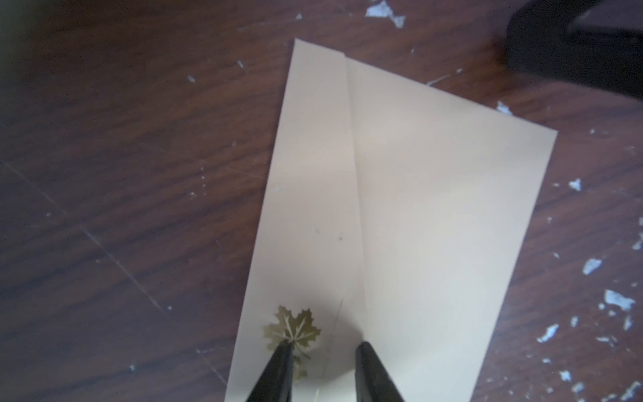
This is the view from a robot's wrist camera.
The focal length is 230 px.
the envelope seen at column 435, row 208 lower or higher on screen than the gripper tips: higher
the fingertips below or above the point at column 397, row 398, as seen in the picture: above
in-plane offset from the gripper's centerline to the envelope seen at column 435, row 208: right: 1.8in and up: 1.8in
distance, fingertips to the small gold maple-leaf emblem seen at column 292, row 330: 0.5in
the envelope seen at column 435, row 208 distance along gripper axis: 0.8in
